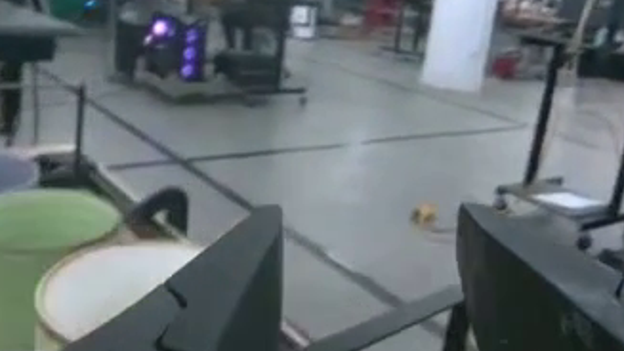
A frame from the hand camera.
the spot at pixel 518,105 observed depth (feet)	19.9
the spot at pixel 380,29 depth (feet)	19.8
the spot at pixel 161,309 camera distance (feet)	0.2
the spot at pixel 367,222 z distance from camera (feet)	10.3
distance between the spot at pixel 392,185 and the spot at pixel 161,309 (feet)	11.9
the spot at pixel 445,100 depth value (feet)	19.8
measured depth of the spot at pixel 220,134 (feet)	13.7
